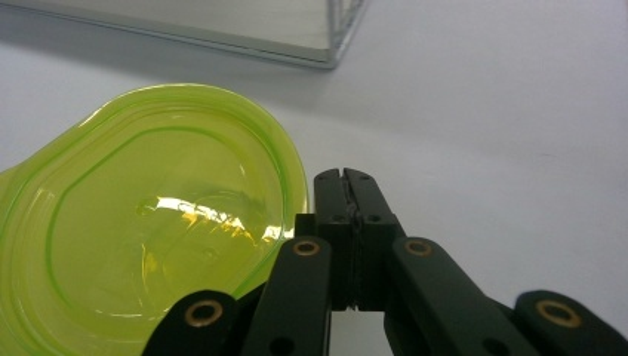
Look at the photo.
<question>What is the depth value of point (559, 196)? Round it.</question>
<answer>16 cm</answer>
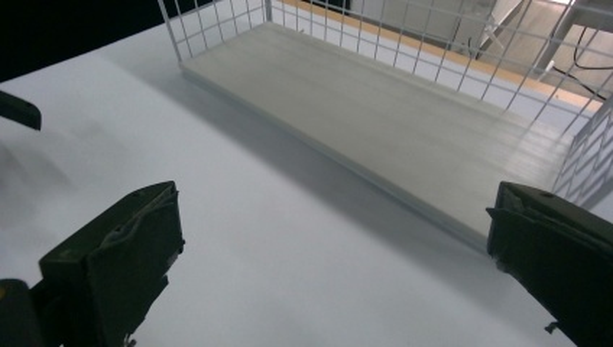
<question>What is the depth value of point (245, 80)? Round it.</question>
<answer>35 cm</answer>
